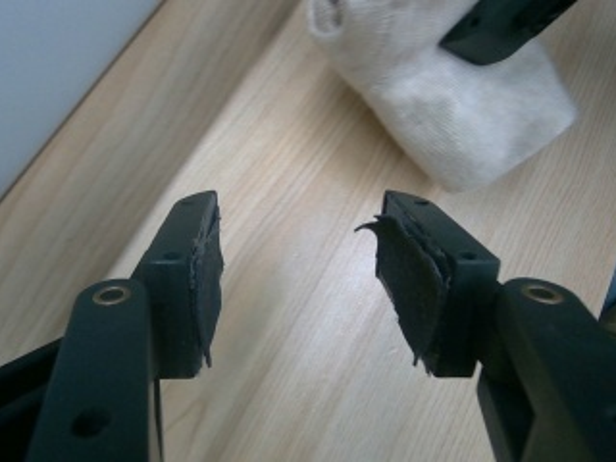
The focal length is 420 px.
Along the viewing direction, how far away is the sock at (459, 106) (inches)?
The distance from the camera to the sock at (459, 106) is 5.6 inches.
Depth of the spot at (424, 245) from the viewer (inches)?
From the viewpoint of this photo, the spot at (424, 245) is 3.4 inches away.
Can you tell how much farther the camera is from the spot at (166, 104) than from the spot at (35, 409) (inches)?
The spot at (166, 104) sits deeper in the scene than the spot at (35, 409), by 3.7 inches.
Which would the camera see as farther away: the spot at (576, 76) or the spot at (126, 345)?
Between the spot at (576, 76) and the spot at (126, 345), the one lying at greater depth is the spot at (576, 76).
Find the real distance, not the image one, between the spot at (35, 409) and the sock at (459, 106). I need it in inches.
The distance from the spot at (35, 409) to the sock at (459, 106) is 5.6 inches.
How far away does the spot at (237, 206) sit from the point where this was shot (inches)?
In this image, the depth of the spot at (237, 206) is roughly 6.1 inches.
